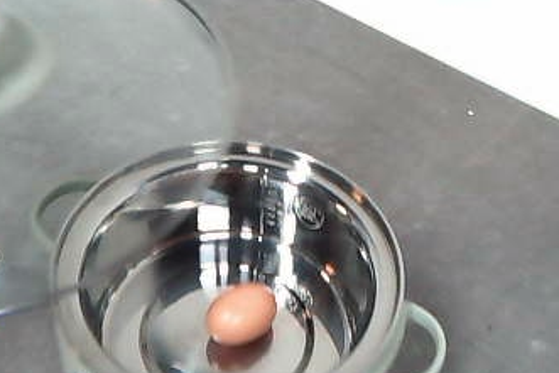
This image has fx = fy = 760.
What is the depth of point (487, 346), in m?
0.64
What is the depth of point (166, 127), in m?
0.78
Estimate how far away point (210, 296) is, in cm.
61.7
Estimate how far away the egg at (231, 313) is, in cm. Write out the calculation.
Physical size ≈ 5.1 cm
Endpoints: (206, 313), (276, 313)
Size in the image = 276 − 206 = 70 px
Depth = focal length × physical size / size in the image = 760 × 5.1 / 70 = 55.4 cm
